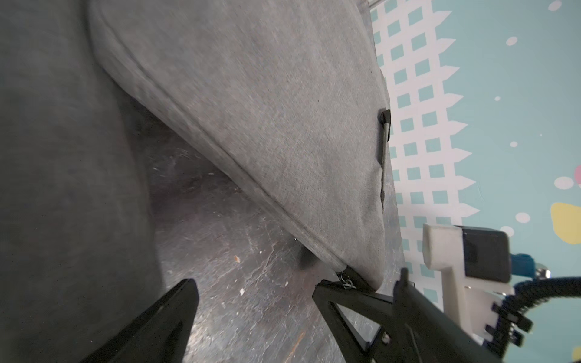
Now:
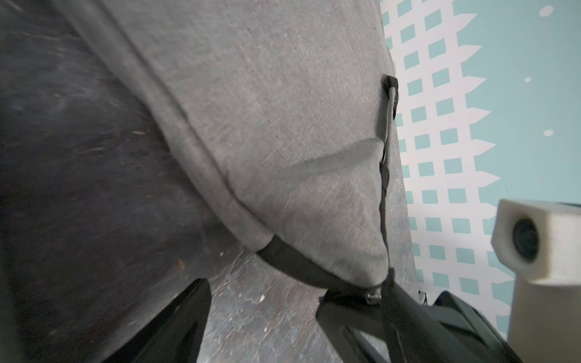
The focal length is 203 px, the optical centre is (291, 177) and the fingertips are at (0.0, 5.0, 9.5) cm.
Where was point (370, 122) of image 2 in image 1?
[371, 153]
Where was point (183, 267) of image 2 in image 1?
[239, 261]
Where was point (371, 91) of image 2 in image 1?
[371, 129]
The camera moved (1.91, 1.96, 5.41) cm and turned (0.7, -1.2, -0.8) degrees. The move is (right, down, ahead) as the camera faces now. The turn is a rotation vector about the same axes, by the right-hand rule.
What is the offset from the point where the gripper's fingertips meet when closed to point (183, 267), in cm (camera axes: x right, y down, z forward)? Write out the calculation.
In image 1: (239, 261)
Lens distortion: small
Corrected for the turn = (239, 261) rotated by (-0.7, 1.2, 0.8) degrees = (242, 263)
Shift in x = 242 - 183 = 59 px
Pixels from centre = 242 - 291 = -49 px
Depth = (focal length * move right - pixels from centre * move ahead) / shift = (203 * 1.91 - (-49) * 5.41) / 59 = (387.73 - (-265.09)) / 59 = 652.82 / 59 = 11.1 cm
Right of the camera ~ -6.0 cm
Down from the camera ~ 4.6 cm
From the fingertips = (right, down, depth) - fingertips = (-6.0, 4.6, 11.1) - (0.0, 5.0, 9.5) = (-6.0, -0.4, 1.6) cm
Between the fingers? no
